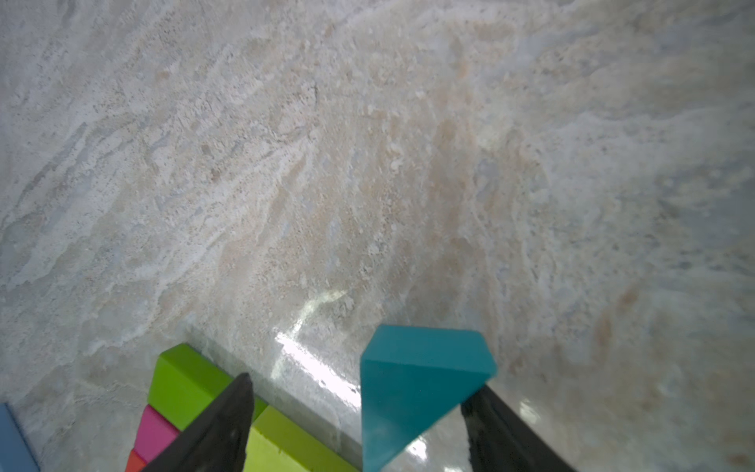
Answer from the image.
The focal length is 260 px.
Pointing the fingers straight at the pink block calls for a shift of 11 centimetres to the left and 7 centimetres down.
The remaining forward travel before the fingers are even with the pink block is 2 centimetres.
